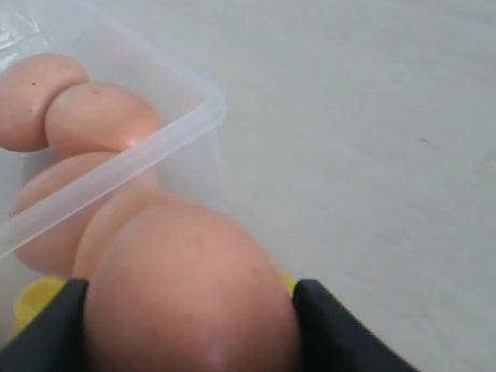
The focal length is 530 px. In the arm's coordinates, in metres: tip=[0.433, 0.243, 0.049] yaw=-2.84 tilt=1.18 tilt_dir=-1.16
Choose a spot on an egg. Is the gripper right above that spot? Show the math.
Egg: pixel (18, 101)
Going straight down, the gripper lands at: (193, 318)
Gap right in the picture ≈ -0.091 m
Gap up in the picture ≈ 0.142 m
Picture right, in the arm's axes = (cos(yaw), sin(yaw)) = (cos(-2.84), sin(-2.84)) = (-0.955, -0.297)
Picture up, in the arm's axes = (-sin(yaw), cos(yaw)) = (0.297, -0.955)
Move = gap right * picture right + gap up * picture up = -0.091 * (-0.955, -0.297) + 0.142 * (0.297, -0.955) = (0.129, -0.109) m
New position = tip + move = (0.433, 0.243) + (0.129, -0.109) = (0.562, 0.134) m
Length of the move = sqrt(0.129^2 + (-0.109)^2) = 0.169 m
Lined up (within 0.02 m)? 0.169 >= 0.02, so no
